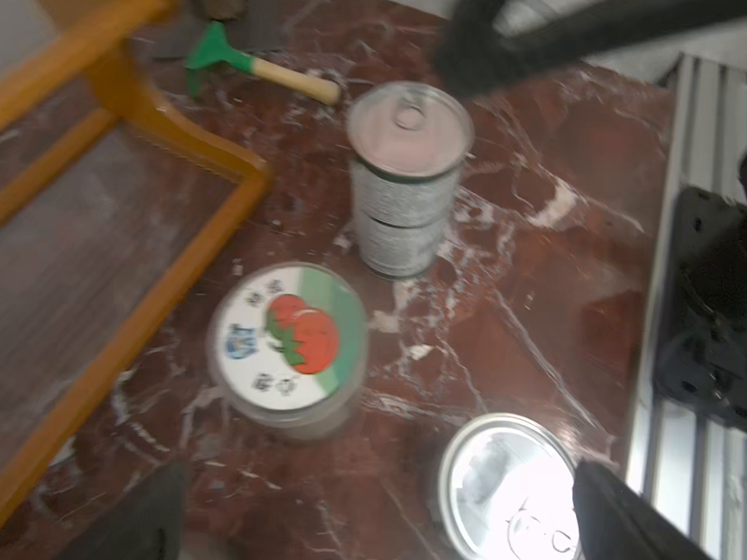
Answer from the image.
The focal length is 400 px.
The arm brings its fingertips to the tall tin @ (407,125) by translating the gripper 0.020 m right, 0.046 m up and 0.194 m forward.
